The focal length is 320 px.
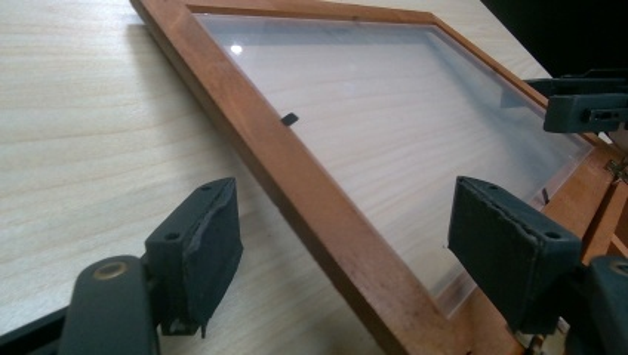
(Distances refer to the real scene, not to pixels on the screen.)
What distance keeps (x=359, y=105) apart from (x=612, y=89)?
0.207 m

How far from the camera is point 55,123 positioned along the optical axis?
109mm

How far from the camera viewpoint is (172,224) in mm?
68

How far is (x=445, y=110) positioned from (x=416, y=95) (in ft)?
0.082

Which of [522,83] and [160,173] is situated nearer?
[160,173]

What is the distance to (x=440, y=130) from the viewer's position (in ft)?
0.714

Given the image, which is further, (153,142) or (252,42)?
(252,42)

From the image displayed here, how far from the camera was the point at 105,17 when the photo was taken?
14.3cm

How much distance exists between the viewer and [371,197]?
15.3 centimetres

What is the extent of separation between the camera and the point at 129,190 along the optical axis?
0.359 feet

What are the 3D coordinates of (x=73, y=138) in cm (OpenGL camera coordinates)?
(-8.3, 1.4, -10.9)

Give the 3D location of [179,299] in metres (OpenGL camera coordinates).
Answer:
(-0.027, -0.024, -0.064)

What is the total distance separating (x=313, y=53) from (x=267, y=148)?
121mm

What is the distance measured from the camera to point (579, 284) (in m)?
0.064

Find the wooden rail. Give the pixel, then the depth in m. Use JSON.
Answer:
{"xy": [311, 194], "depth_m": 0.094}

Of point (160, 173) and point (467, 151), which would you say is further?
point (467, 151)

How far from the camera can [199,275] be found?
0.068 m

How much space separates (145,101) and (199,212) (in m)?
0.081
